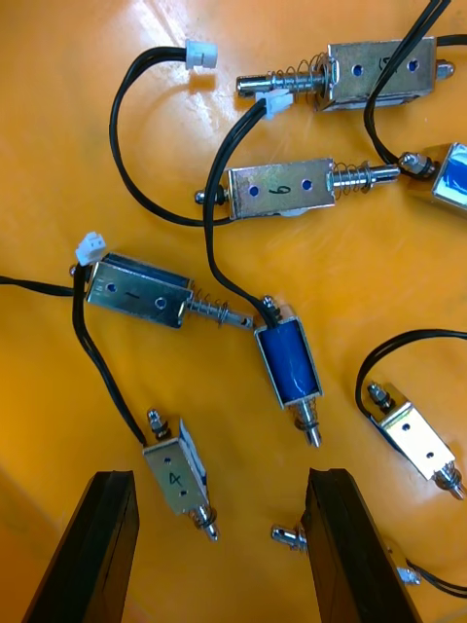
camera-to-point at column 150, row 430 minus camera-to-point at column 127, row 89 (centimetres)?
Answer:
2.7 cm.
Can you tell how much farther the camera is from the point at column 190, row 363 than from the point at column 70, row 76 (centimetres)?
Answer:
2.5 cm.
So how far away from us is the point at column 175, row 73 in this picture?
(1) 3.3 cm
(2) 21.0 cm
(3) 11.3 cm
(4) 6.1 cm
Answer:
3
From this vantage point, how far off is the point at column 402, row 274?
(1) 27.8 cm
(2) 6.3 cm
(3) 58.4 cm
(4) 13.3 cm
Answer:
4
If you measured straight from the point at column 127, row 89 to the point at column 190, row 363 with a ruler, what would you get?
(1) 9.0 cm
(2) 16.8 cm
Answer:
1
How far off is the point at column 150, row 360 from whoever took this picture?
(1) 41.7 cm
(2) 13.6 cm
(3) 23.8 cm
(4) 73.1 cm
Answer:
2
